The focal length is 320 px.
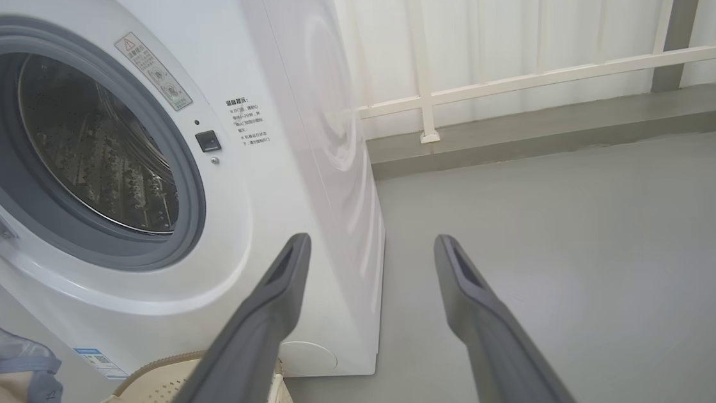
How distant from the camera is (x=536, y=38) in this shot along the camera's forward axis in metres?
1.124

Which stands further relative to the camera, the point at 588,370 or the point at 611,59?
the point at 611,59

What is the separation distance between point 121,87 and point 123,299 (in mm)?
364

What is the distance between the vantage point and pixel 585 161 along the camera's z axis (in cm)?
101.9

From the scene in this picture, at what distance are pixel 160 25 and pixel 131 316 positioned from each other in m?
0.460

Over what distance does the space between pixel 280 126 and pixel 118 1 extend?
6.65 inches

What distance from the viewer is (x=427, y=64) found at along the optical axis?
117.1 centimetres

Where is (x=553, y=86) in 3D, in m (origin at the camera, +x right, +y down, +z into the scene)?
(0.763, -0.453, 1.230)

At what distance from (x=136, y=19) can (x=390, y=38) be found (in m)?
1.060

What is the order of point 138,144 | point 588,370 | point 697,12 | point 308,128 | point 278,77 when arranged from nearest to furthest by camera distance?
1. point 278,77
2. point 308,128
3. point 588,370
4. point 138,144
5. point 697,12

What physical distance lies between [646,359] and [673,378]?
0.041 meters

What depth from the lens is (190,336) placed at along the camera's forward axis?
52.0 centimetres

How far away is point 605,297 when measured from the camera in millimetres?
586

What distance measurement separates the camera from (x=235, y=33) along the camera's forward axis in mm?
277

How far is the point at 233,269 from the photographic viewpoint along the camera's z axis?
0.445 m

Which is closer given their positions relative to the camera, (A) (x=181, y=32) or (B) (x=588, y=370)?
(A) (x=181, y=32)

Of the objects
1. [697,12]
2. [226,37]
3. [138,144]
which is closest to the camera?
[226,37]

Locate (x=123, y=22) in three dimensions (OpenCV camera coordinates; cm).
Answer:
(-22.2, -16.8, 29.7)

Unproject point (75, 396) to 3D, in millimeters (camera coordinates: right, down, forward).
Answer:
(-648, 447, 672)

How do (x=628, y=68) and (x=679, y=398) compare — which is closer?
(x=679, y=398)

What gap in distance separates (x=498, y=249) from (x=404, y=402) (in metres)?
0.434

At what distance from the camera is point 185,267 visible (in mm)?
465

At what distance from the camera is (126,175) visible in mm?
703
